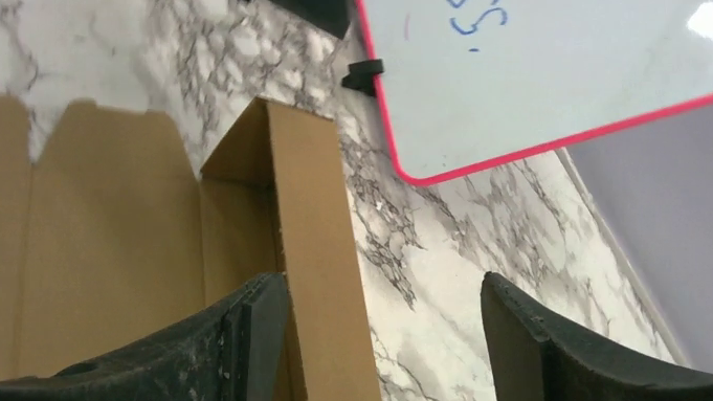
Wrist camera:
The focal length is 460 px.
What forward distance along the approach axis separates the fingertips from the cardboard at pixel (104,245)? That'd be 8.0 cm.
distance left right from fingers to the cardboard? 16.8 cm left, approximately.
